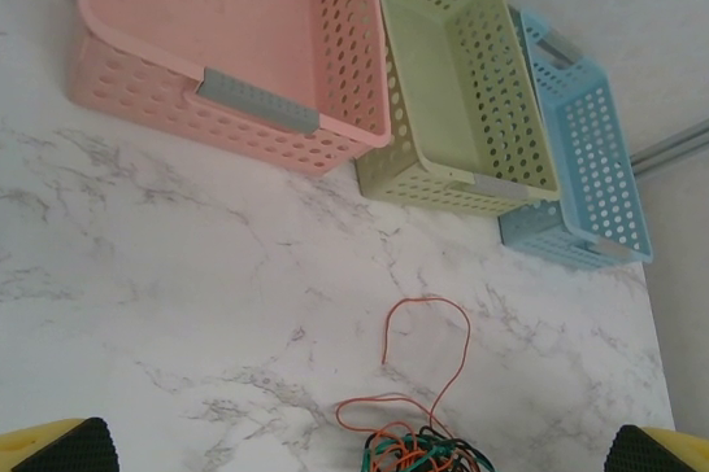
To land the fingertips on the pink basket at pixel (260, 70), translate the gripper 3.5 in left, 1.2 in up and 15.2 in forward.
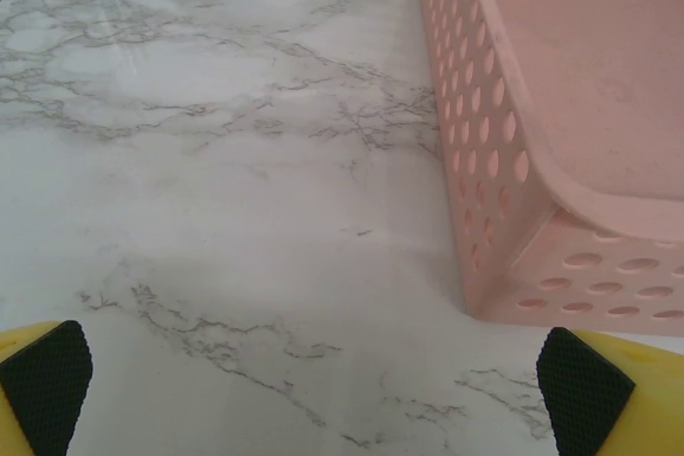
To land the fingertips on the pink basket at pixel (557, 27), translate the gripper 5.6 in right, 1.3 in up and 8.9 in forward.
